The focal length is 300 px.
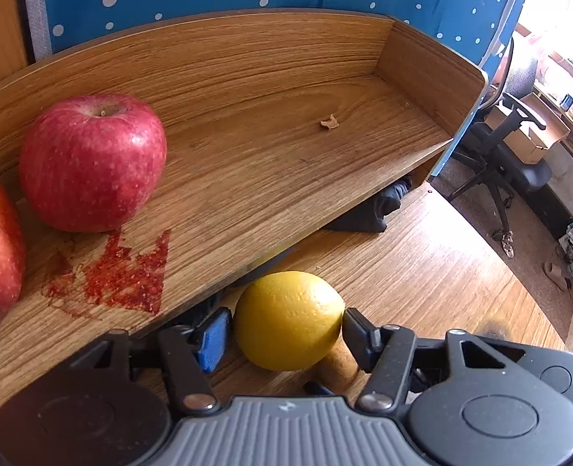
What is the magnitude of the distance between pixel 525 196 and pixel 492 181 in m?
0.594

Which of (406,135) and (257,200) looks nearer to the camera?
(257,200)

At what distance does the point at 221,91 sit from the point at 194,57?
0.112 ft

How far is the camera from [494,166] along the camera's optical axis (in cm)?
131.1

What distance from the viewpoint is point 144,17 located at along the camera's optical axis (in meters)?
0.112

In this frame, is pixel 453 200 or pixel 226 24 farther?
pixel 453 200

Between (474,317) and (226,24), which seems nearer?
(226,24)

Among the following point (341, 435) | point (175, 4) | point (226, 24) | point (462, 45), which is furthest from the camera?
point (462, 45)

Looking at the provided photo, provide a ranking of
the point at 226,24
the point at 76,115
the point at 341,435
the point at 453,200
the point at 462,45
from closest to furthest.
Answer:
the point at 341,435, the point at 76,115, the point at 226,24, the point at 462,45, the point at 453,200

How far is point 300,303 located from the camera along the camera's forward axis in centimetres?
13.3

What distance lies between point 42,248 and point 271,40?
178 mm

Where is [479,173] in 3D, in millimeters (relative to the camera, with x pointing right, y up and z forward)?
(1032, 327, 1357)

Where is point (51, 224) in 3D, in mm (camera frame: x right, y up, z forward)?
(-100, 4, 100)

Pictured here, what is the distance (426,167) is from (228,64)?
0.684 feet

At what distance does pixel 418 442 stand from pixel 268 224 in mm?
117

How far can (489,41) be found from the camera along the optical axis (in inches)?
9.33

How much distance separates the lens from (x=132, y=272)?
119 millimetres

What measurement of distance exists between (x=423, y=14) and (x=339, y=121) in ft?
0.557

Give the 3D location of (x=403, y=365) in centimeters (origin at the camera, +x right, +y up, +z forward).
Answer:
(3.3, -3.7, 7.5)

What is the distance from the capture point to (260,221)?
14.7 centimetres

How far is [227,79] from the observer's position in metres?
0.169

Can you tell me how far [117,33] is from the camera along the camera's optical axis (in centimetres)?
10.7

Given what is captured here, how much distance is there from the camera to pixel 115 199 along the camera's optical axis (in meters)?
0.102
